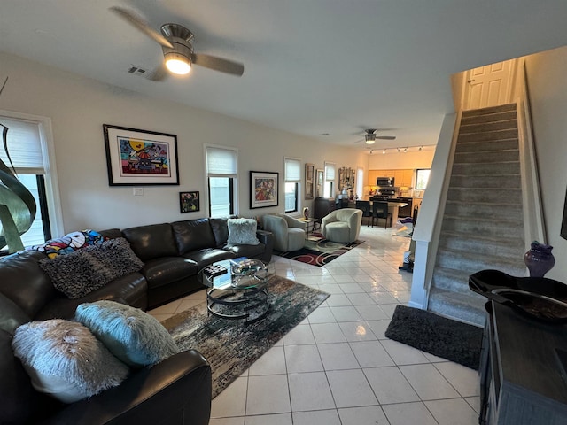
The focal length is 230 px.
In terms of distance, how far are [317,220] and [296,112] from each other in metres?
3.46

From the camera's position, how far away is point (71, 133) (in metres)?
2.53

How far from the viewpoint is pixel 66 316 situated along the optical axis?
69.4 inches

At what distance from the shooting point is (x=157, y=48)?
197cm

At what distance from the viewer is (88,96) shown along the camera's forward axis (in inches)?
103

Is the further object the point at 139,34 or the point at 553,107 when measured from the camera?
the point at 553,107

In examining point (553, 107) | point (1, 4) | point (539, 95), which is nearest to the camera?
point (1, 4)

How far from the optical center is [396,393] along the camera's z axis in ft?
5.31

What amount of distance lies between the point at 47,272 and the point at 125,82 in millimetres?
2153

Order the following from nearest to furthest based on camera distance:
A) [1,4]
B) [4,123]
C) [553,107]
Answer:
[1,4], [4,123], [553,107]

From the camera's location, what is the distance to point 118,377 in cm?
100

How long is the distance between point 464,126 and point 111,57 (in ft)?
18.4

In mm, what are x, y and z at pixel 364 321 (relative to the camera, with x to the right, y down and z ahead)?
(849, 1146, 2418)

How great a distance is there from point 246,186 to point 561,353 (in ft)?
13.8

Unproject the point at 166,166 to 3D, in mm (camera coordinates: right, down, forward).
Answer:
(-1703, -675, 3350)

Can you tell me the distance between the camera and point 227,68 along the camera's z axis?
1790 millimetres

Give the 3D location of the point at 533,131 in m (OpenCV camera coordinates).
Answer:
(3.48, -1.13, 3.21)

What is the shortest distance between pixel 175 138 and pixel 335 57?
247cm

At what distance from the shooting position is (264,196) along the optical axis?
495 cm

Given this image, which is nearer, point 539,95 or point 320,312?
point 320,312

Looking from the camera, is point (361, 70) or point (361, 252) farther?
point (361, 252)

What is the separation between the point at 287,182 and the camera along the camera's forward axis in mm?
5738

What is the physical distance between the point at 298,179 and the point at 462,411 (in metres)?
5.04
